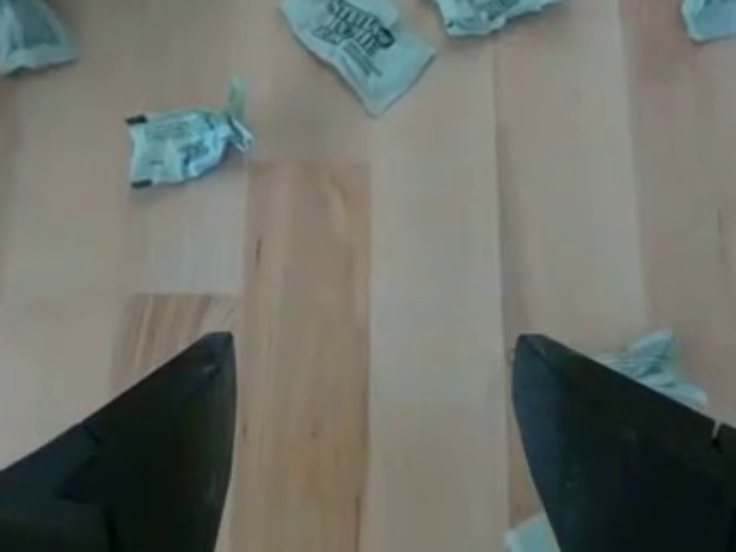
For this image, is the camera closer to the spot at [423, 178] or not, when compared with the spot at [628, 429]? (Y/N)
N
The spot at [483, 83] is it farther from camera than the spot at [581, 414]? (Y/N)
Y
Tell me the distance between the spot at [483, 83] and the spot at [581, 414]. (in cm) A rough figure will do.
roughly 18 centimeters
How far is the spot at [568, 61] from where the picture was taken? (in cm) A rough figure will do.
Looks like 25 centimeters.
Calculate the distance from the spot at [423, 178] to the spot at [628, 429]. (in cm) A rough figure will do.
My estimate is 17 centimeters.
